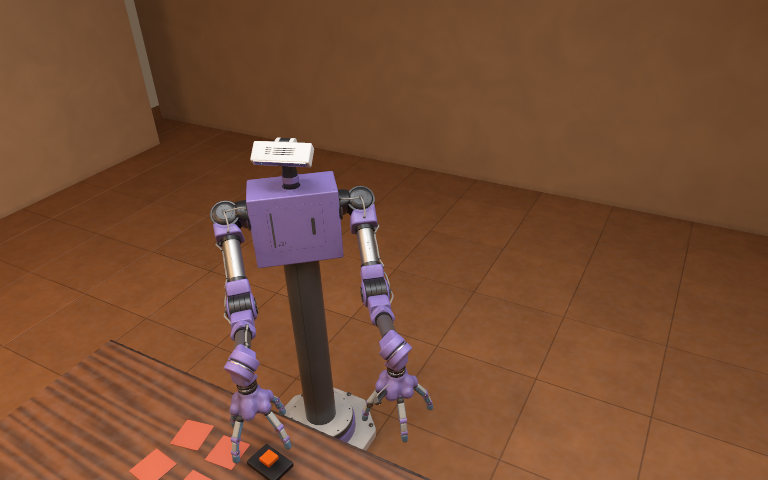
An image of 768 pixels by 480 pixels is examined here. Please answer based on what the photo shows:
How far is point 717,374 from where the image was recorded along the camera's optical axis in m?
3.29

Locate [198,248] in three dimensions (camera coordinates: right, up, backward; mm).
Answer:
(-1430, -66, -4590)

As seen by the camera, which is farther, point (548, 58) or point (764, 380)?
point (548, 58)

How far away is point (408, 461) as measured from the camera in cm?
287.2

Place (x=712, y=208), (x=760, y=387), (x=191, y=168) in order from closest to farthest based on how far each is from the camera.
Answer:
(x=760, y=387) < (x=712, y=208) < (x=191, y=168)

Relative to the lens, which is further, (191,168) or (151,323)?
(191,168)

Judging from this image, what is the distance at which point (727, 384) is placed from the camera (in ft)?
10.56

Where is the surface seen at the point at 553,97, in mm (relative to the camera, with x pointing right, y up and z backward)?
(1347, 1132, -4732)

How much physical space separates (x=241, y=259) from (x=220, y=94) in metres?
4.76

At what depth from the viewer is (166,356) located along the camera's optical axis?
3564mm

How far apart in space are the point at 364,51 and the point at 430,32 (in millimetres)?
686

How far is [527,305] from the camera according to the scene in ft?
12.65

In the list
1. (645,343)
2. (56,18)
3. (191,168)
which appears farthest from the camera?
(191,168)

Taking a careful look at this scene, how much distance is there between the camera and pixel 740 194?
4.41m

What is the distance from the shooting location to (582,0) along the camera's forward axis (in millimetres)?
4293

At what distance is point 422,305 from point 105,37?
4.05m

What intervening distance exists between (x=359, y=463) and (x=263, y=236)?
895 millimetres

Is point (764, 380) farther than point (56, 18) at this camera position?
No

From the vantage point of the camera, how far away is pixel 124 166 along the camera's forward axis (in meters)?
5.96

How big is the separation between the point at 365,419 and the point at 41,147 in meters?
4.67

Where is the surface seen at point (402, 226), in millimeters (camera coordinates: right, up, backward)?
(148, 108, -4766)

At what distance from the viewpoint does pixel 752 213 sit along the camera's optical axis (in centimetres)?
442.9

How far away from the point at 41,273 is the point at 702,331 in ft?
14.80
